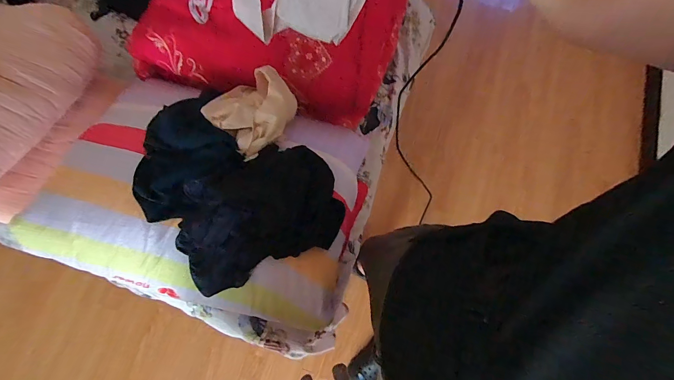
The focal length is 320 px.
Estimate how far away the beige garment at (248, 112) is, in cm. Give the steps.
Endpoints: (213, 125), (279, 74)
Real span ~ 17.2 cm
Apparent span = sqrt((279 - 213)**2 + (125 - 74)**2) = 83 px
Distance = focal length * real span / apparent span = 320 * 17.2 / 83 = 66.3 cm
